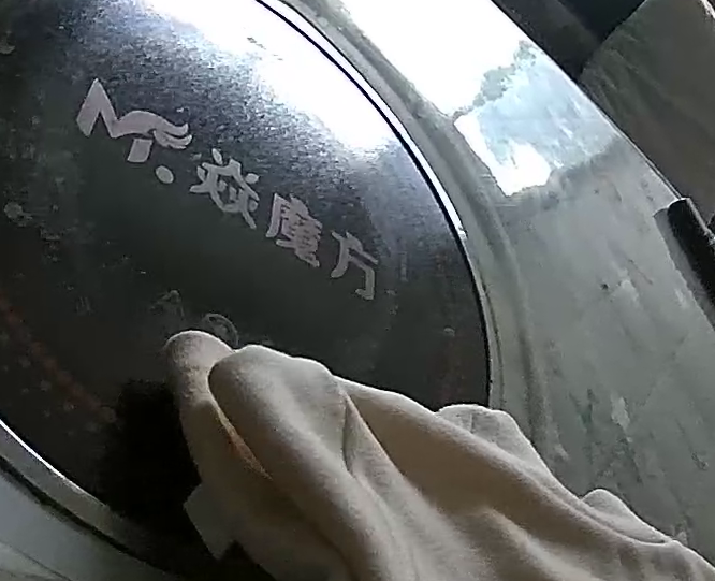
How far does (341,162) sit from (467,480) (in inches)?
5.51

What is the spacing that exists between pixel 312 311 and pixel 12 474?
11.3cm

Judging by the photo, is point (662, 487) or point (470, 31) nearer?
point (662, 487)

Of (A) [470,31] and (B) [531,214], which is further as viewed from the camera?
(A) [470,31]

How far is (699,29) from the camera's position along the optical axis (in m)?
1.830

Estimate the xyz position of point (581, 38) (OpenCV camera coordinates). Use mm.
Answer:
(559, -655, 1910)

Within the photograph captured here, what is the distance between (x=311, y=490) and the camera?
0.494 feet

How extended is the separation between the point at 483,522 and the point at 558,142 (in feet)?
1.119

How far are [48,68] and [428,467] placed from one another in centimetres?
15.3

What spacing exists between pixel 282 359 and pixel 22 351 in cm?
5.8

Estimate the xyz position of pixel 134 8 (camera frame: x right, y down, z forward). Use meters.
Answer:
(-0.075, -0.098, 0.254)

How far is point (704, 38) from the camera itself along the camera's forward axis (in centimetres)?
184.4

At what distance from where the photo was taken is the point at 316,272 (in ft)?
0.828

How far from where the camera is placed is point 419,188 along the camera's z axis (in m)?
0.329

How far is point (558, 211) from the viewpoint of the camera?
1.398 ft

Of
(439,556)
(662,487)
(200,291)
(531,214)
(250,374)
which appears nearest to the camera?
(250,374)

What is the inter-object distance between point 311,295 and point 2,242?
9.9 cm

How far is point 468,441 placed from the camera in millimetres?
202

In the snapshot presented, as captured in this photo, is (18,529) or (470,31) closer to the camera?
(18,529)

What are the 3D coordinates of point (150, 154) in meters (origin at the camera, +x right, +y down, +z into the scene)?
(-0.059, -0.041, 0.225)

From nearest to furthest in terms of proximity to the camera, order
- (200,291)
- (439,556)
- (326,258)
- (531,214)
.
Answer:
(439,556) < (200,291) < (326,258) < (531,214)

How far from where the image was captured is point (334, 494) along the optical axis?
0.492 feet

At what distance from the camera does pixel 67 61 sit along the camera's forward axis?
0.218 metres
